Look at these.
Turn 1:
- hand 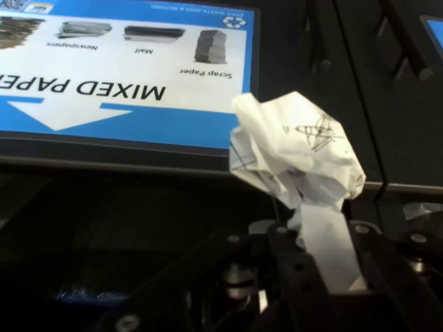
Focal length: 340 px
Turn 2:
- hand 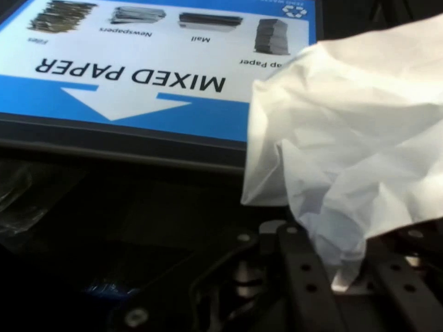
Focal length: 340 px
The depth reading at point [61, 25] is 12.1 inches.
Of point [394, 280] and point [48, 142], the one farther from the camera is point [48, 142].
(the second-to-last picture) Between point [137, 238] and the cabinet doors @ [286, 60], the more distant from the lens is point [137, 238].
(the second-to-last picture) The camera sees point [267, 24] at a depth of 14.1 inches.
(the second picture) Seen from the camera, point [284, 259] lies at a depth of 3.9 inches.
